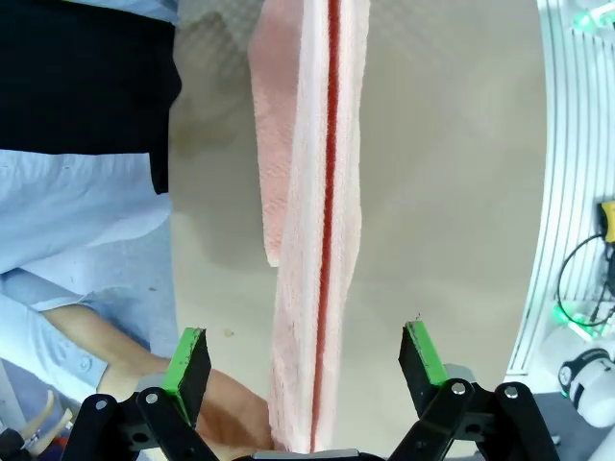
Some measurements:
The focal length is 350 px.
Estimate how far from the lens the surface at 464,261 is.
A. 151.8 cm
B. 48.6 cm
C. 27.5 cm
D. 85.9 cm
B. 48.6 cm
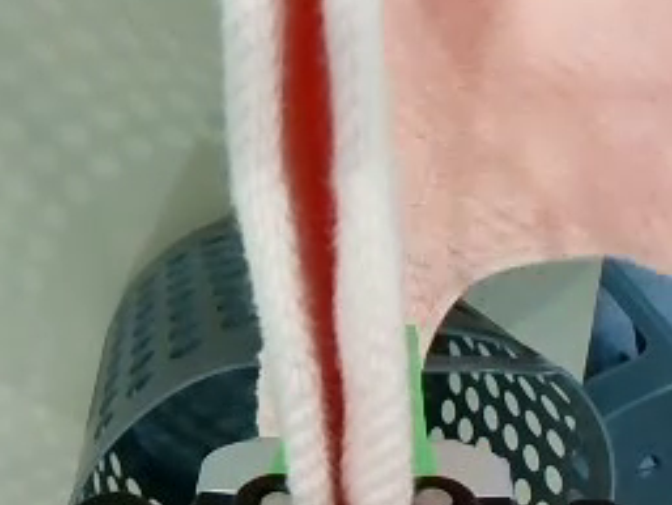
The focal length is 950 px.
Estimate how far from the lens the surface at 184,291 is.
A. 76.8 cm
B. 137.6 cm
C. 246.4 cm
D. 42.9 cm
D. 42.9 cm
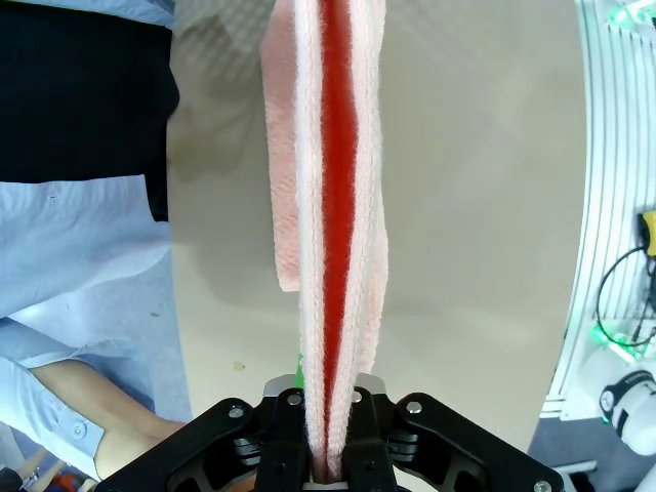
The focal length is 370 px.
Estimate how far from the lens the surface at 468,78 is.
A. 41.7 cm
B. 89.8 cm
A. 41.7 cm
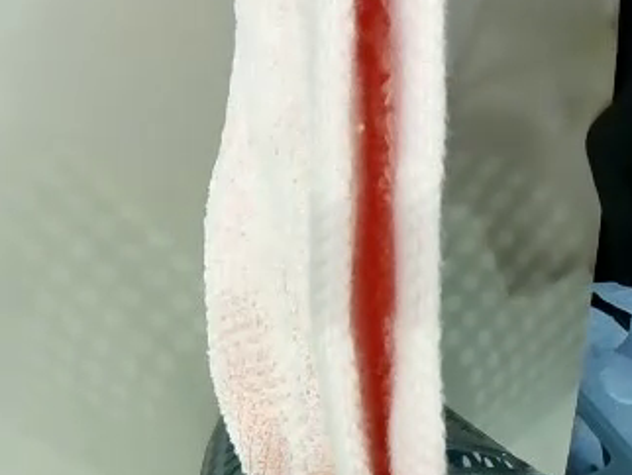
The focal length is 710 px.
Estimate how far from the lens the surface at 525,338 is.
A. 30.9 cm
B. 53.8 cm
B. 53.8 cm
